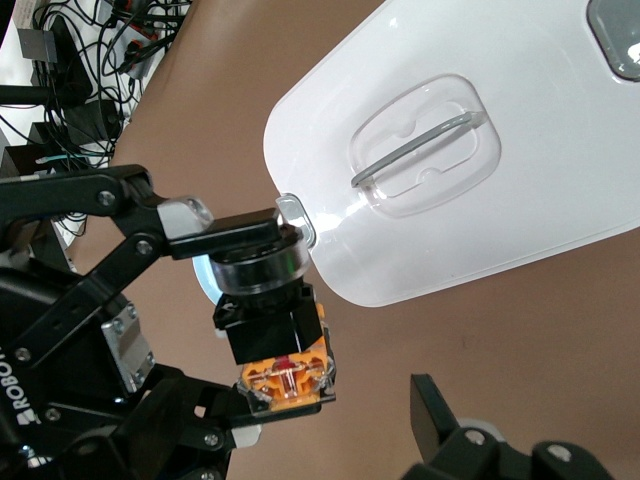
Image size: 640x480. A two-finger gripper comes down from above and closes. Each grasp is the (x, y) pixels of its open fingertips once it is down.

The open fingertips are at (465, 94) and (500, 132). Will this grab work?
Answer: No

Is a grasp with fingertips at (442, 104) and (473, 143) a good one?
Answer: Yes

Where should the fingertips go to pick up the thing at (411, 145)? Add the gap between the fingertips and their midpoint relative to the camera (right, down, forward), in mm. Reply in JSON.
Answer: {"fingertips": [[401, 135], [417, 166]], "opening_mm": 29, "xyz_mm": [73, -76, 324]}

